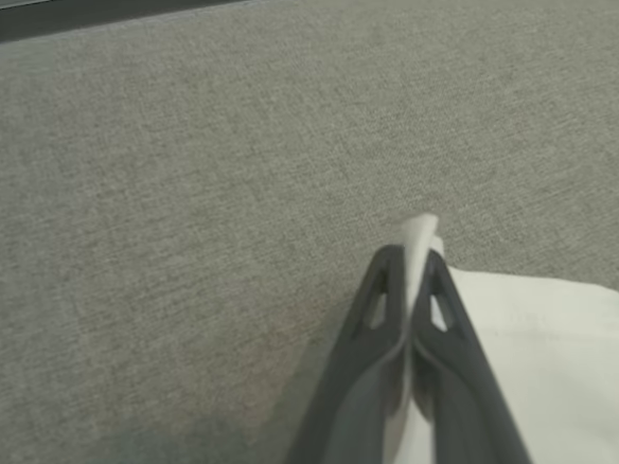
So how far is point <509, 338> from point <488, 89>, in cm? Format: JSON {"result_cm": 10.3}
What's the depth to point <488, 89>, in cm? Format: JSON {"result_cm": 19.4}
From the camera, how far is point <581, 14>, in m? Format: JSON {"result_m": 0.224}
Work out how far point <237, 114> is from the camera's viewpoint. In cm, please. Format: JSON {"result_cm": 17.3}
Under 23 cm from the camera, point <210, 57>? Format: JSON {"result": true}
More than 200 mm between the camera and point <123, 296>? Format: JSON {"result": false}
